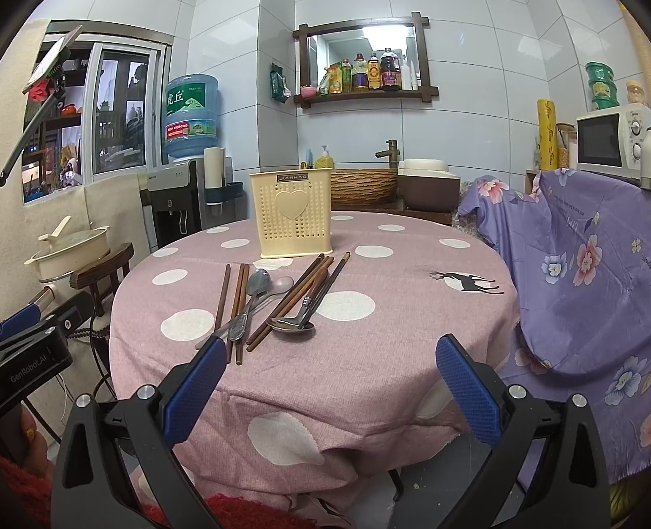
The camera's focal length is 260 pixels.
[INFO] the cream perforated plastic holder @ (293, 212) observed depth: 44.0 cm
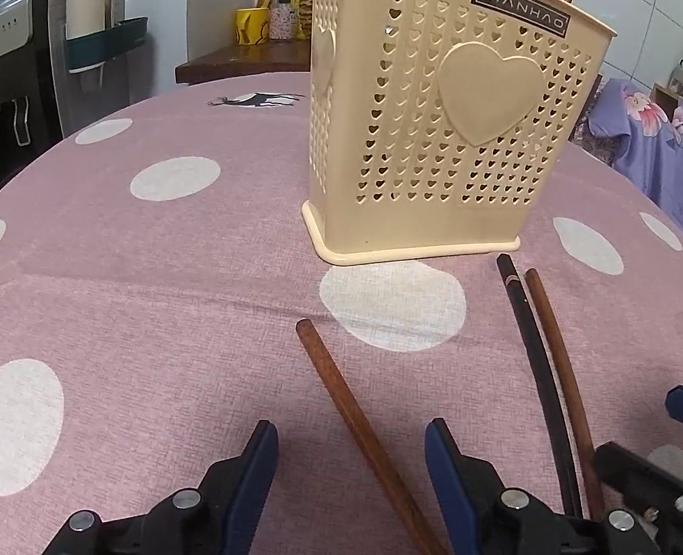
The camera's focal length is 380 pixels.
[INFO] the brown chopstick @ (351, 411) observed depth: 12.7 cm
